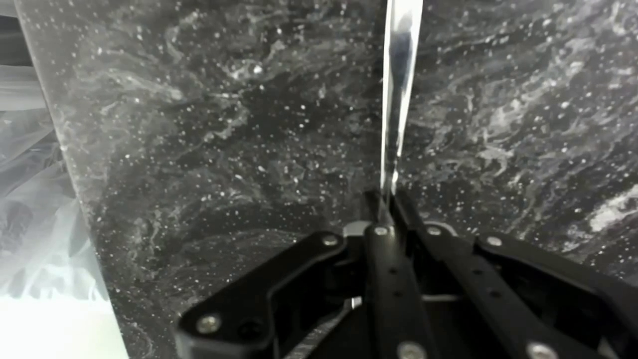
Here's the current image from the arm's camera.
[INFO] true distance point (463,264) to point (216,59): 0.121 m
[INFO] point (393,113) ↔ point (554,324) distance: 0.093 m
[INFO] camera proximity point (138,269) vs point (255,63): point (255,63)
